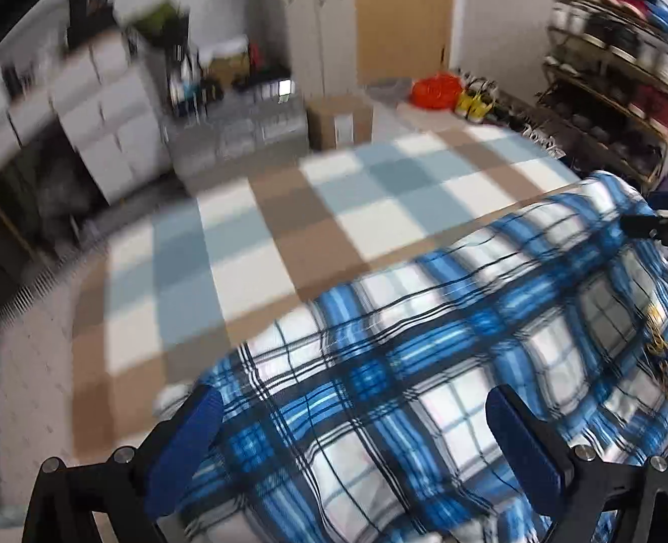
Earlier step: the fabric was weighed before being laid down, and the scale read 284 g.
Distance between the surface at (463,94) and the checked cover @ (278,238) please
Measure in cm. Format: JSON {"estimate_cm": 146.1}
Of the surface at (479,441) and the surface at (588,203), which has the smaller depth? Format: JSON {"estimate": "surface at (479,441)"}
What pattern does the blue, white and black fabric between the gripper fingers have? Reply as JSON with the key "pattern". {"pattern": "plaid"}
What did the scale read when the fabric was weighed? The scale read 284 g.
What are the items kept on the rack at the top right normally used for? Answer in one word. Footwear
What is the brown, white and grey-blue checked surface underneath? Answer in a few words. The blue and white fabric
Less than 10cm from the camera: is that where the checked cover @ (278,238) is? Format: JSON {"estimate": false}
